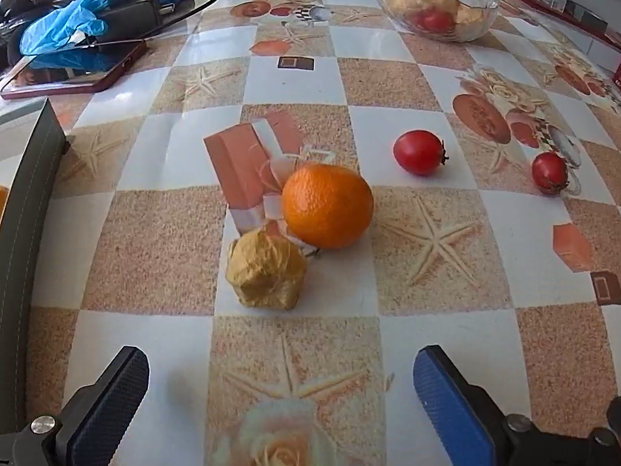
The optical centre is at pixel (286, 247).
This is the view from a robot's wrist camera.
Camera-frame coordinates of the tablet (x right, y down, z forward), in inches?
(-7.0, -6.6, 9.6)

